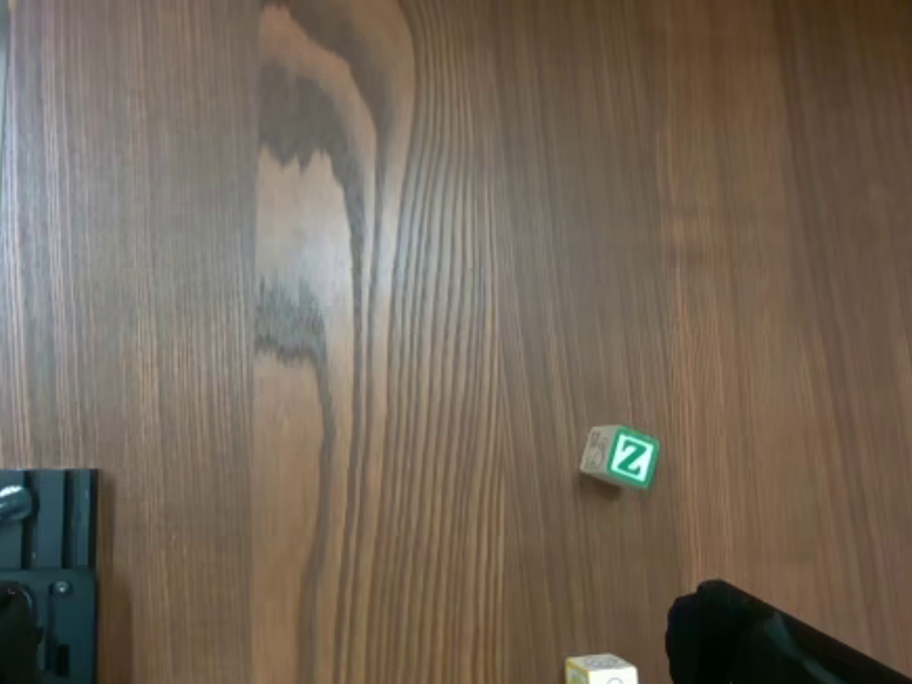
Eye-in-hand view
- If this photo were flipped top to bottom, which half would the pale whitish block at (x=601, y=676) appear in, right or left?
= right
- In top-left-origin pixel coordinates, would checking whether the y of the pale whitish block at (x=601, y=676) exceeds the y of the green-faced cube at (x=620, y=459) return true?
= yes
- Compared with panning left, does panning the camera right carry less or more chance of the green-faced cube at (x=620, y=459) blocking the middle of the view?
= more
